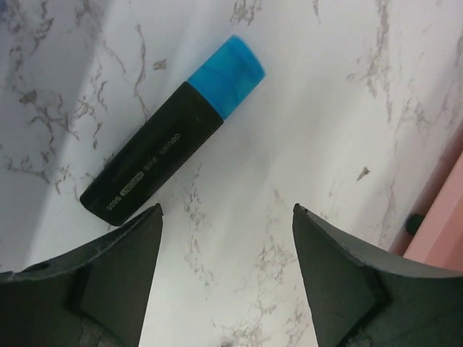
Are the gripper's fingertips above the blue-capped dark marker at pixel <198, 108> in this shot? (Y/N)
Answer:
N
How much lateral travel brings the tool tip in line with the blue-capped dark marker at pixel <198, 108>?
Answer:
Left by 0.012 meters
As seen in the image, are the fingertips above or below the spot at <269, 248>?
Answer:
Above
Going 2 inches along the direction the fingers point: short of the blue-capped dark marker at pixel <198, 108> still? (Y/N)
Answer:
N
